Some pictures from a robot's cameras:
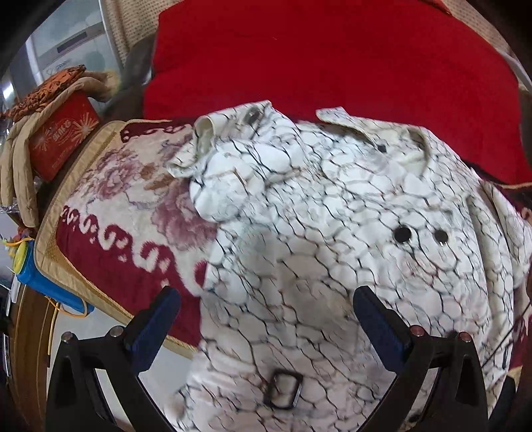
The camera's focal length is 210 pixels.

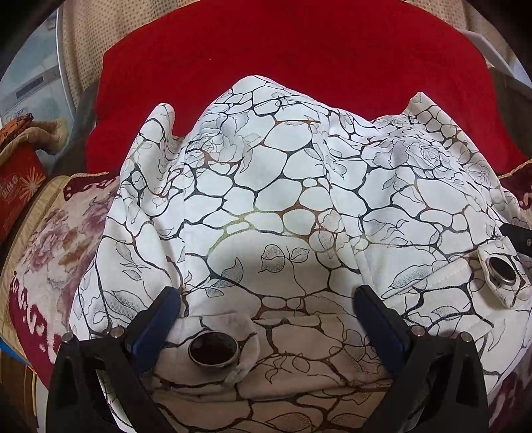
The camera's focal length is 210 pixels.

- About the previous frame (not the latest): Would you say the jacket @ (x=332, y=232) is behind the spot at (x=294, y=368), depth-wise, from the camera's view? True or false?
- True
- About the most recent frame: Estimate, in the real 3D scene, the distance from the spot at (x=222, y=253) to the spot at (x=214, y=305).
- 3.3 centimetres
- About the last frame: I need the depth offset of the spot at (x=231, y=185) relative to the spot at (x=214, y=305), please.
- 3.1 centimetres
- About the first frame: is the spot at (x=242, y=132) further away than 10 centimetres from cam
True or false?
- True
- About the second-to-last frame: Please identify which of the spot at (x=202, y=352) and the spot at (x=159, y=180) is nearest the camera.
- The spot at (x=202, y=352)
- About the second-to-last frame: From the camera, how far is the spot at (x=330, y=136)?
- 28.4 centimetres
